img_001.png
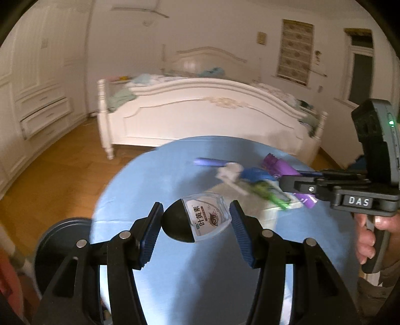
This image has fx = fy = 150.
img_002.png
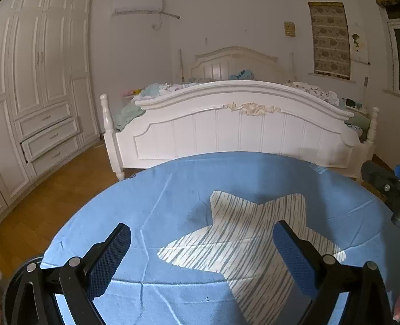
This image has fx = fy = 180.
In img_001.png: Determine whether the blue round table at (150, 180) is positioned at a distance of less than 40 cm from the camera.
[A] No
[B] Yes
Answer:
[B] Yes
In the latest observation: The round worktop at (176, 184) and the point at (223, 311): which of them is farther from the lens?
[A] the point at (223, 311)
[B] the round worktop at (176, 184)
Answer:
[B] the round worktop at (176, 184)
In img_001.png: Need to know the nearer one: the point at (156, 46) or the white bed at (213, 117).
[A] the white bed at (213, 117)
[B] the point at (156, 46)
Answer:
[A] the white bed at (213, 117)
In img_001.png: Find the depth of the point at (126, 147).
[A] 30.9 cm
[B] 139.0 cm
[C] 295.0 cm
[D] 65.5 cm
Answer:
[B] 139.0 cm
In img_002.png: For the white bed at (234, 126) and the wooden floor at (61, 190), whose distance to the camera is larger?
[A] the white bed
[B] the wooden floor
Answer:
[B] the wooden floor
